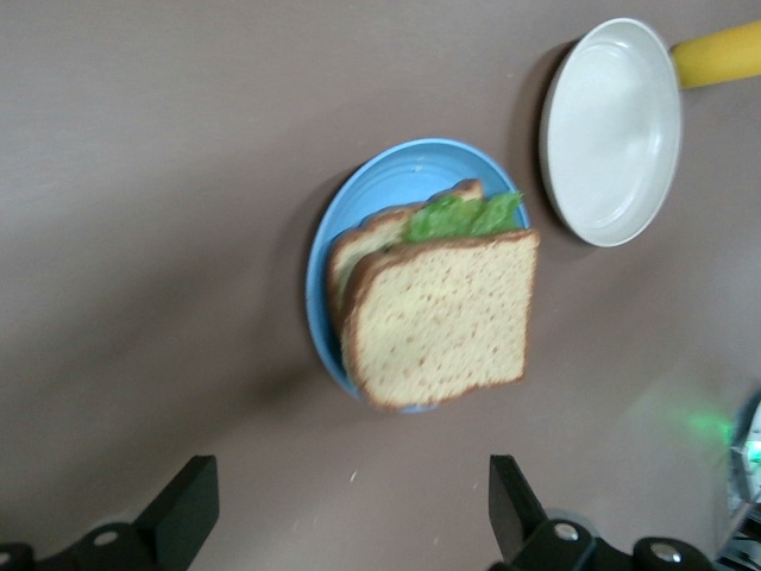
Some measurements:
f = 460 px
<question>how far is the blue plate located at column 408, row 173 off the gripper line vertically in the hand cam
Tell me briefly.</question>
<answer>5 inches up in the wrist view.</answer>
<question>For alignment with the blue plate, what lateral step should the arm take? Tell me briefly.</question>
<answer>1 inch to the right, roughly.</answer>
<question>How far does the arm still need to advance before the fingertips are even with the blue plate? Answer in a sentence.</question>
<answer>It's 7 inches.</answer>
